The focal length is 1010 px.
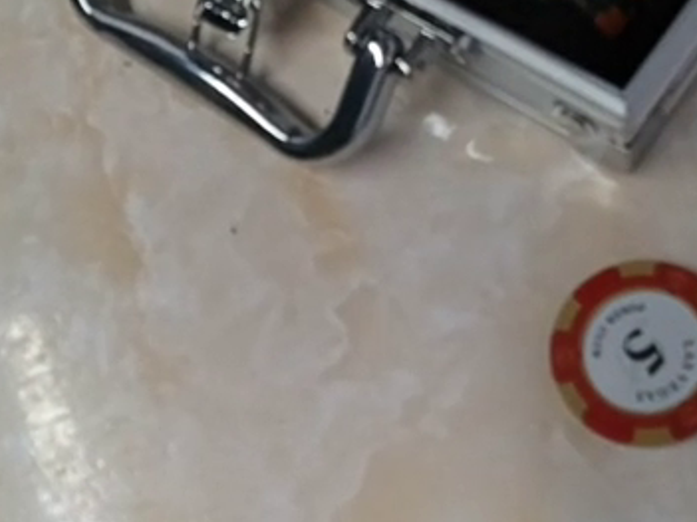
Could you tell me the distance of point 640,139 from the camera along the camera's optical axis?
214 millimetres

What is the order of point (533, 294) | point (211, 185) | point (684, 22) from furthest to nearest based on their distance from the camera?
point (211, 185) → point (533, 294) → point (684, 22)

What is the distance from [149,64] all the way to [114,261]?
0.052 meters

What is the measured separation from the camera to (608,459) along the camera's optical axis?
0.207 metres

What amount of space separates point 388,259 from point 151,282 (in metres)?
0.058

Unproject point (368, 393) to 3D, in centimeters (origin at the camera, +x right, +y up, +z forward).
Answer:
(0.4, -2.9, 22.3)

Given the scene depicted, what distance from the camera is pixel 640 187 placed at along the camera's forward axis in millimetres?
224

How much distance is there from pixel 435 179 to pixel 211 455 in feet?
0.268

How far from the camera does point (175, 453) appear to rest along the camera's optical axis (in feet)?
0.750

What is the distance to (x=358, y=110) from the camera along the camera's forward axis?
222mm

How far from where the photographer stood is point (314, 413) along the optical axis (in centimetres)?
22.4

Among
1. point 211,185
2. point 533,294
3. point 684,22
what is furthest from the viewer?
point 211,185

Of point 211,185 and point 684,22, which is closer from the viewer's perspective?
point 684,22

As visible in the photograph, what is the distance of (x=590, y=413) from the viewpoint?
8.19 inches

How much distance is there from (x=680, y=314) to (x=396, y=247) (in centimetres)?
6.5

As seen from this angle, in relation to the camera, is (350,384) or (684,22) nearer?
(684,22)

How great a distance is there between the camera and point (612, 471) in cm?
20.6

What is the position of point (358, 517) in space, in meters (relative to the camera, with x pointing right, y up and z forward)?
(0.002, -0.055, 0.215)

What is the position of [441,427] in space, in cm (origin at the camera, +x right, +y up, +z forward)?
(2.0, -3.6, 21.7)

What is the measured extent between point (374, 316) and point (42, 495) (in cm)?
9.0

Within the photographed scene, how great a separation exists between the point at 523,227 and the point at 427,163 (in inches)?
1.09

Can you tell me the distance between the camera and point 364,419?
221 millimetres

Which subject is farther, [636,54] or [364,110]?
[364,110]
